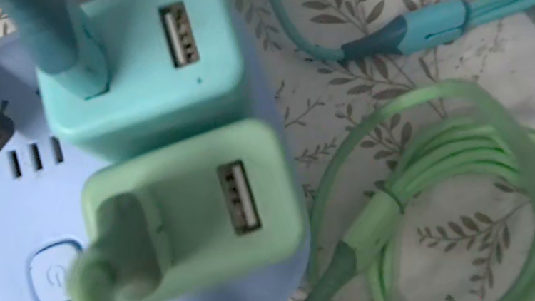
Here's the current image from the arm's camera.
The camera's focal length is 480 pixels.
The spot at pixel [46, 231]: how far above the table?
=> 3.0 cm
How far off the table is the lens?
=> 16.7 cm
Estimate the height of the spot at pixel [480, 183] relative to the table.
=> 0.0 cm
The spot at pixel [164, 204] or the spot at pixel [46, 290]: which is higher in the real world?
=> the spot at pixel [164, 204]
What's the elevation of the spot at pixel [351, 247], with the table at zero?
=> 2.0 cm
